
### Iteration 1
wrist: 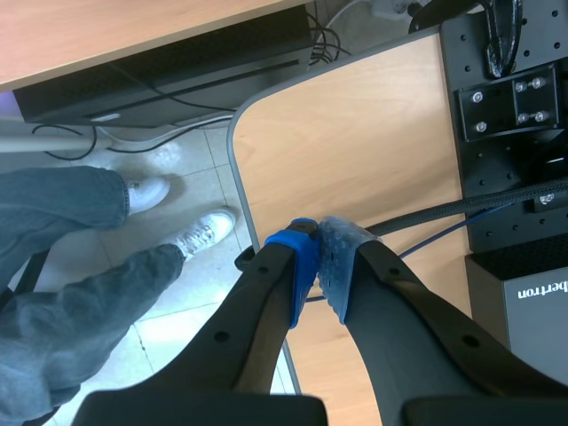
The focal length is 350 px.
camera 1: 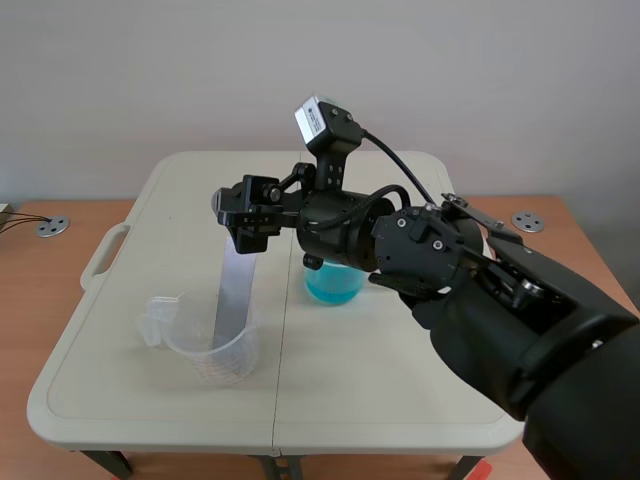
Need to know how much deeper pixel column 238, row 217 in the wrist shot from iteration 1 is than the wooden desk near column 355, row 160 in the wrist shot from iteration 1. 29.0 inches behind.

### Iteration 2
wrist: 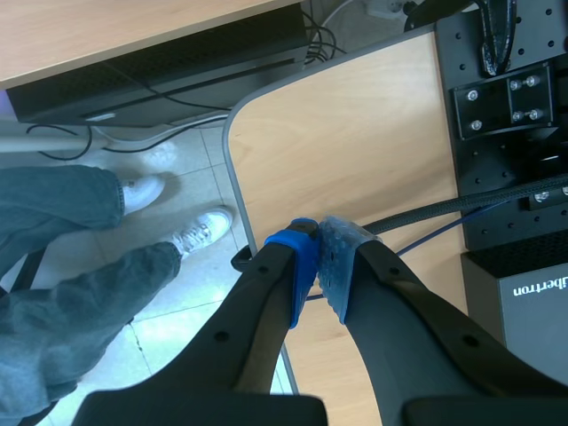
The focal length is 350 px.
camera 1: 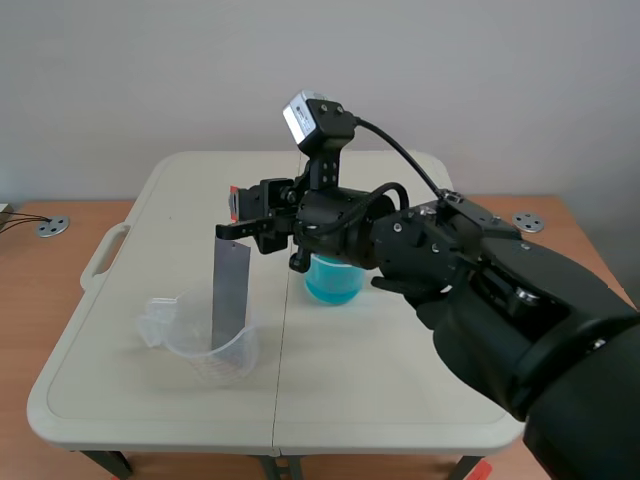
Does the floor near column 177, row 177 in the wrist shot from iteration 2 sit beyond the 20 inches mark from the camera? Yes.
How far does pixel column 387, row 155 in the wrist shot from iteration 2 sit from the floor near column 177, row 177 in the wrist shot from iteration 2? 33.5 inches or so.
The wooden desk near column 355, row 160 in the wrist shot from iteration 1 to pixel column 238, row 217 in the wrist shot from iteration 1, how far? Approximately 30.4 inches.
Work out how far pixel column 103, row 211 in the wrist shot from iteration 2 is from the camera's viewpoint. Pixel column 103, row 211 in the wrist shot from iteration 2 sits about 38.0 inches away.
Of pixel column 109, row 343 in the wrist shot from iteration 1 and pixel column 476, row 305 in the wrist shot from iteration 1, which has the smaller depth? Pixel column 476, row 305 in the wrist shot from iteration 1.
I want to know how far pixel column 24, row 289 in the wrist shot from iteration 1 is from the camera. 40.2 inches or so.
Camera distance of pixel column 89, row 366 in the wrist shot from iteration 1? Depth: 29.5 inches.
